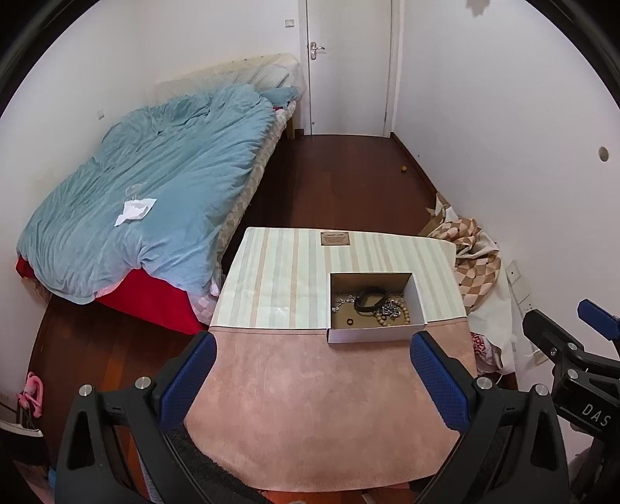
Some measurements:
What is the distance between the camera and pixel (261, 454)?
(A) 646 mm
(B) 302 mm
(B)
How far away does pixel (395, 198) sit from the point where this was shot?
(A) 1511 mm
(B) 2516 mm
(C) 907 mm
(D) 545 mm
(A)
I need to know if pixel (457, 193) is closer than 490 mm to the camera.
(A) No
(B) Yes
(A)
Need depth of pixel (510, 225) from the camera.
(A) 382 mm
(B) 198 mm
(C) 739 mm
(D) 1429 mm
(C)
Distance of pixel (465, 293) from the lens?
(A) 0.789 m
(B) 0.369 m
(A)
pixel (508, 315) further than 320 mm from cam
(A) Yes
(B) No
(A)
